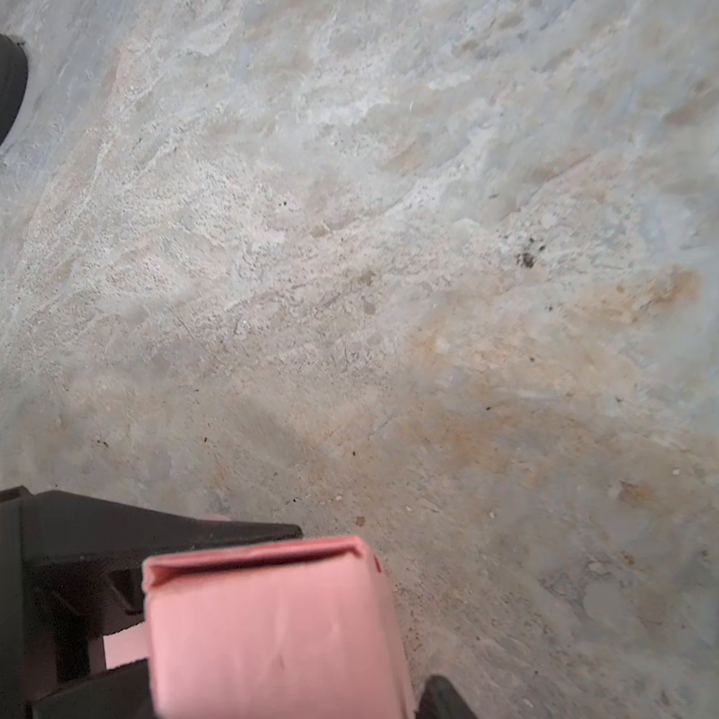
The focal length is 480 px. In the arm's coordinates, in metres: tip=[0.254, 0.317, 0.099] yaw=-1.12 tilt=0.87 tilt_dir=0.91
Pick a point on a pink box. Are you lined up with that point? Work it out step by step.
Pink box: at (282, 687)
Spot straight below the gripper: (286, 706)
Error right in the image ~ 0.006 m
Error up in the image ~ 0.006 m
Image right, in the arm's axes = (cos(yaw), sin(yaw)) = (cos(-1.12), sin(-1.12)) = (0.436, -0.900)
Image up, in the arm's axes = (-sin(yaw), cos(yaw)) = (0.900, 0.436)
Move = error right * image right + error up * image up = 0.006 * (0.436, -0.900) + 0.006 * (0.900, 0.436) = (0.008, -0.003) m
Target = tip + move = (0.254, 0.317) + (0.008, -0.003) = (0.262, 0.314) m
Distance to move = sqrt(0.008**2 + (-0.003)**2) = 0.009 m
Lined up (within 0.02 m)? 0.009 < 0.02, so yes
